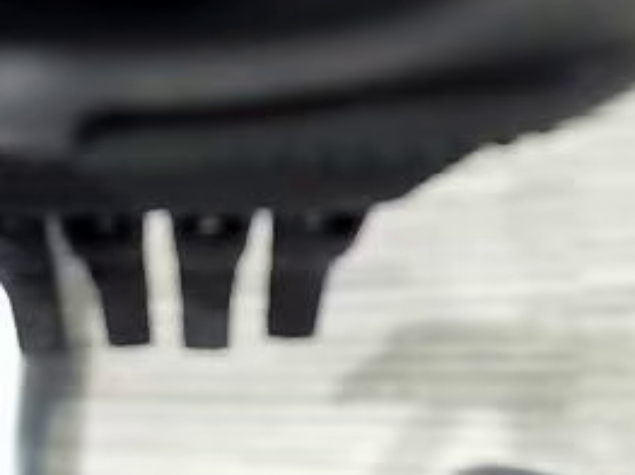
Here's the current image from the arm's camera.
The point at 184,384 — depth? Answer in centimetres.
76.8 centimeters
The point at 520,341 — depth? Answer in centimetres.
68.1 centimeters
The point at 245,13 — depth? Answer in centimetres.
5.1 centimeters
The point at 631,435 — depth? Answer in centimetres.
63.8 centimeters
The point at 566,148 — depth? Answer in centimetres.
72.1 centimeters
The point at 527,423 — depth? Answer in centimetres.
66.0 centimeters
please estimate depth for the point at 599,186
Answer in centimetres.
70.4 centimeters
